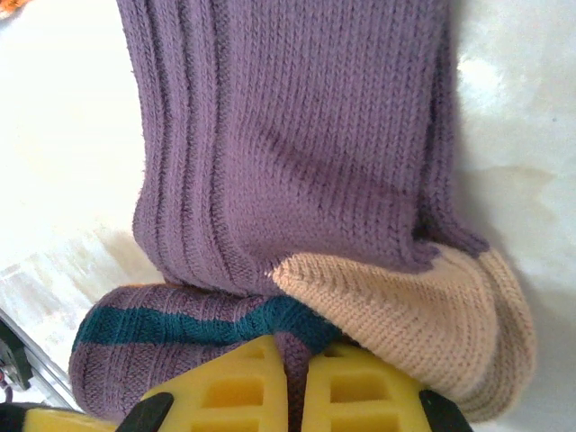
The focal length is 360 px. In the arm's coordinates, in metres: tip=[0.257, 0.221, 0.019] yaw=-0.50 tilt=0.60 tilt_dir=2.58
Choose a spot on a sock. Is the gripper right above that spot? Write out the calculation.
Sock: at (145, 335)
Spot straight below the gripper: (316, 325)
Error right in the image ≈ -0.040 m
Error up in the image ≈ -0.002 m
Image right, in the arm's axes = (cos(yaw), sin(yaw)) = (cos(-0.50), sin(-0.50)) = (0.878, -0.479)
Image up, in the arm's axes = (-sin(yaw), cos(yaw)) = (0.479, 0.878)
Move = error right · image right + error up · image up = -0.040 · (0.878, -0.479) + (-0.002) · (0.479, 0.878) = (-0.036, 0.017) m
Target = tip + move = (0.257, 0.221) + (-0.036, 0.017) = (0.221, 0.238) m
Distance to move = √((-0.036)² + 0.017²) = 0.040 m
Lined up (within 0.02 m)? 0.040 ≥ 0.02, so no
